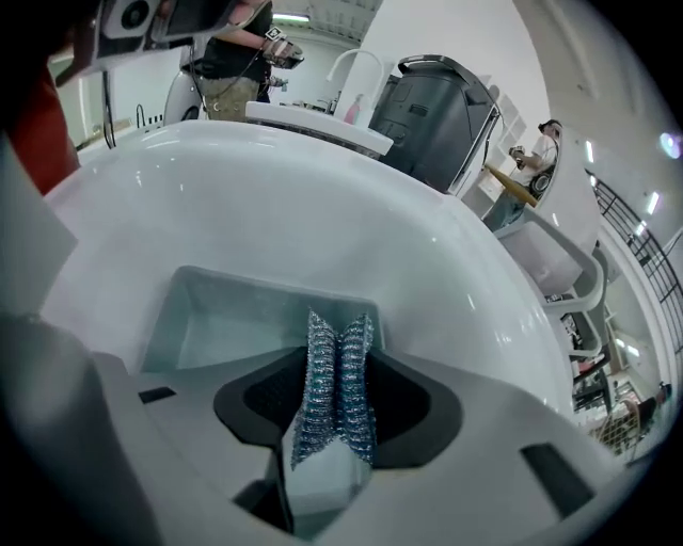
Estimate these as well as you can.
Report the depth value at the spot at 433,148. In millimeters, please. The spot at 433,148 sits about 617 mm away.
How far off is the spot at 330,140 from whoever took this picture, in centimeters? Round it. 43 cm from the camera.
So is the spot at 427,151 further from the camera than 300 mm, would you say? yes
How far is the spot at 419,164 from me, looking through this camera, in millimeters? Its depth is about 682 mm.
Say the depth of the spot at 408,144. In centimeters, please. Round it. The depth is 67 cm.
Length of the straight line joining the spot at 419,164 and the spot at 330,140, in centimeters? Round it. Around 52 cm.
